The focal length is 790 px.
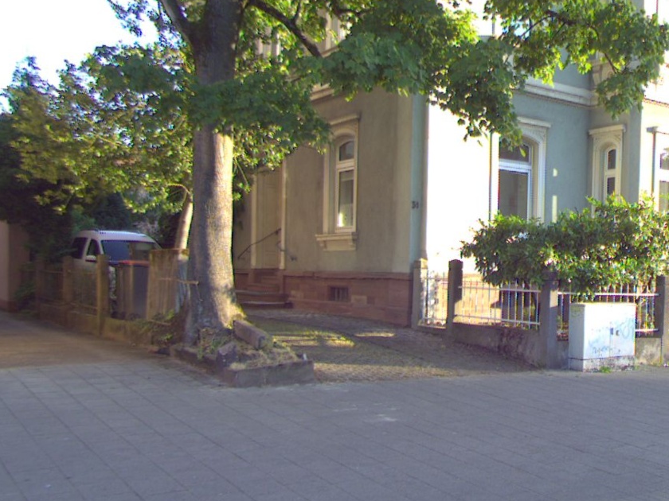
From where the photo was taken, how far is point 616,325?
1118 centimetres

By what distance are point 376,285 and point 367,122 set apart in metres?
3.12

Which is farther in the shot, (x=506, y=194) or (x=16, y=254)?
(x=16, y=254)

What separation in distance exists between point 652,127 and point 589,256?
5.15 metres

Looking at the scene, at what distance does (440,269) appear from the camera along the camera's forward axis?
570 inches

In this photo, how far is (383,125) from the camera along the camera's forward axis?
50.3ft

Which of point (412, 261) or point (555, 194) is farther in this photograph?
point (555, 194)

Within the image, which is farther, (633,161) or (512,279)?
(633,161)

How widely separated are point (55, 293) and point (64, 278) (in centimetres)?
151

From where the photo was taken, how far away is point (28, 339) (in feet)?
44.1

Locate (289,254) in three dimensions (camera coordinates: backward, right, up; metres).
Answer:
(-18.86, -0.98, -0.10)

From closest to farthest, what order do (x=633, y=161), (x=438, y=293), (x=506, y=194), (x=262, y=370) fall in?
1. (x=262, y=370)
2. (x=438, y=293)
3. (x=633, y=161)
4. (x=506, y=194)

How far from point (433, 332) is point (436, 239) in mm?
1812

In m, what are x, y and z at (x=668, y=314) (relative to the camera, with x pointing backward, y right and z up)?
(-13.85, 6.18, -1.12)

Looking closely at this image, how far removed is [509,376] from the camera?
1006 cm

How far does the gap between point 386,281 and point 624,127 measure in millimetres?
5803

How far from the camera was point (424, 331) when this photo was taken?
44.7ft

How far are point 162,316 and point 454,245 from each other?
18.3 feet

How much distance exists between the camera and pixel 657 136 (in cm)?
1567

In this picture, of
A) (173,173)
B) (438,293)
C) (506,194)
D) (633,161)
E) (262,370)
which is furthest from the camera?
(506,194)

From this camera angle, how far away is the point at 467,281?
14898mm

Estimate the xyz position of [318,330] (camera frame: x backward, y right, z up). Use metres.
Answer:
(-13.38, -0.23, -1.30)

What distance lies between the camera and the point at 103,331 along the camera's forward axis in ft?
48.0
